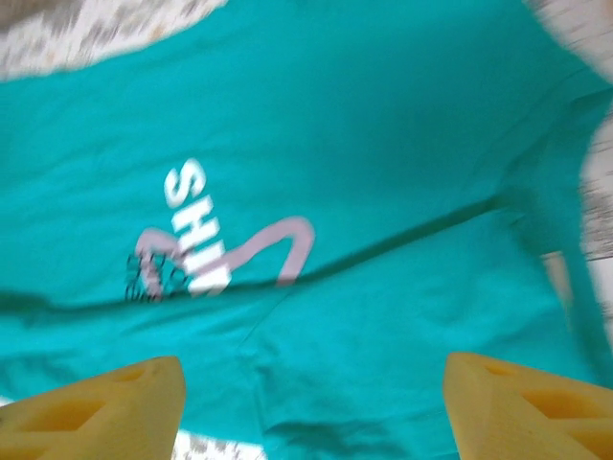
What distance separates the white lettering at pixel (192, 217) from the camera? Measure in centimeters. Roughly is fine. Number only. 26
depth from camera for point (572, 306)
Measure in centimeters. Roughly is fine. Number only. 17
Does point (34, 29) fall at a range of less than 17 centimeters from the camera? No.
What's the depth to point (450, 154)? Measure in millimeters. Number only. 205
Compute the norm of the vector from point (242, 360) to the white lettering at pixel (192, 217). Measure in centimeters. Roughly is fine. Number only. 10
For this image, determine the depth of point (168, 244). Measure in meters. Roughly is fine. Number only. 0.26
